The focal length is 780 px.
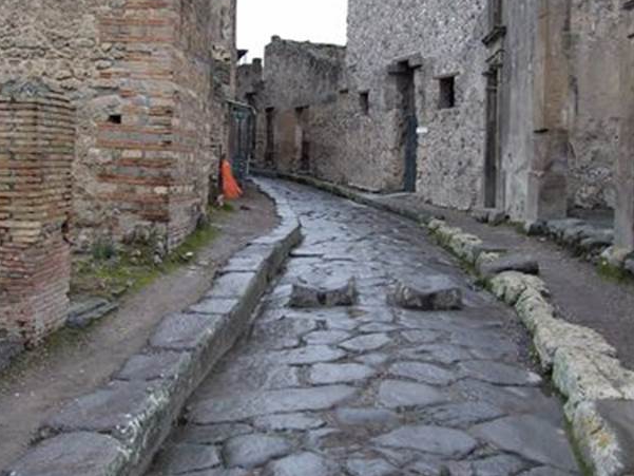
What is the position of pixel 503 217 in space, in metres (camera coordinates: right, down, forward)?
(3.17, -0.34, 13.18)

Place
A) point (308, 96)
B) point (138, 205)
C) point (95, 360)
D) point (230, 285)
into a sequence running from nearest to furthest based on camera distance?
point (95, 360) → point (230, 285) → point (138, 205) → point (308, 96)

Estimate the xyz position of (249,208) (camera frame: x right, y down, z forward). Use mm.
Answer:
(-1193, -531, 14002)

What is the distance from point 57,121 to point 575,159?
30.3 feet

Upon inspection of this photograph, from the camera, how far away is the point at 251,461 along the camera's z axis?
3592 millimetres

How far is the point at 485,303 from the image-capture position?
279 inches

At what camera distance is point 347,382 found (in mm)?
4667

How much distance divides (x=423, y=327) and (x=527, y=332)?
2.57ft

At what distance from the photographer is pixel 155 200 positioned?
8.09 metres

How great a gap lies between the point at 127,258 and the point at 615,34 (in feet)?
28.1

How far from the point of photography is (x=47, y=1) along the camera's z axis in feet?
26.8

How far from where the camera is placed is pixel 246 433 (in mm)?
3955

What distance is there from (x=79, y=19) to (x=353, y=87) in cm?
1527

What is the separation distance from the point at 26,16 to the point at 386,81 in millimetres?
13442

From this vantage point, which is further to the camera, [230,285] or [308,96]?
[308,96]

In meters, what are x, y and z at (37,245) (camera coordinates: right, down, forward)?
(-1.74, 0.04, 4.97)

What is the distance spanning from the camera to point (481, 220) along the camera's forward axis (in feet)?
45.2

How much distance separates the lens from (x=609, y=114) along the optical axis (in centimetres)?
1225

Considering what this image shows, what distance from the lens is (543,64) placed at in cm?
1150

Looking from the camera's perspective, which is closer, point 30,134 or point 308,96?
point 30,134

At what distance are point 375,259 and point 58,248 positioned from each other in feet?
16.0

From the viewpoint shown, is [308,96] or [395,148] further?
[308,96]

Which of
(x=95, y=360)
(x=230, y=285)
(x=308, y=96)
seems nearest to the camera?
(x=95, y=360)
